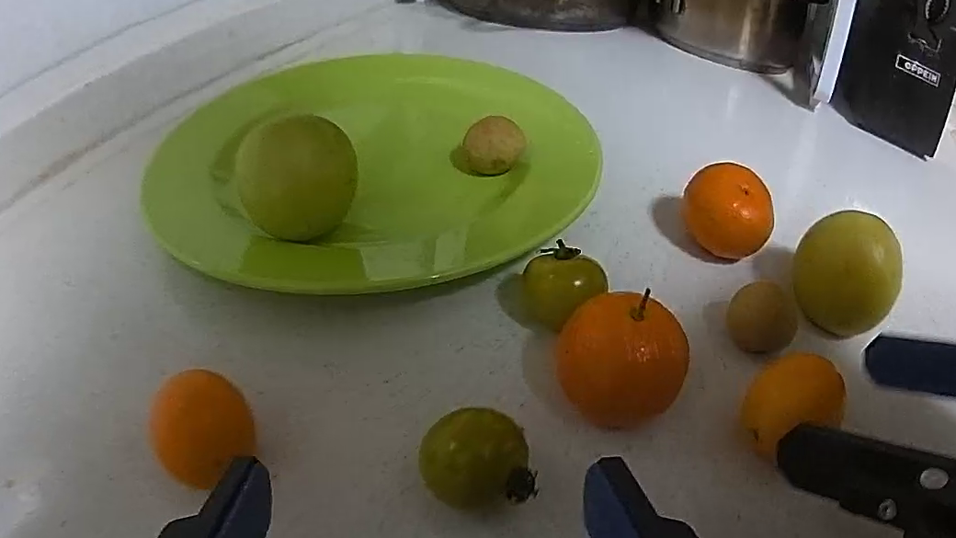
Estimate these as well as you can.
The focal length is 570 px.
If someone said the small green fruit at <474, 457> is to the right of the large green fruit at <296, 190> in this photo, would they be wrong?
Answer: No
Does nudging the large green fruit at <296, 190> on its right side, as the camera sees it, move it closer or farther, relative to the small green fruit at <474, 457>?
Answer: Farther
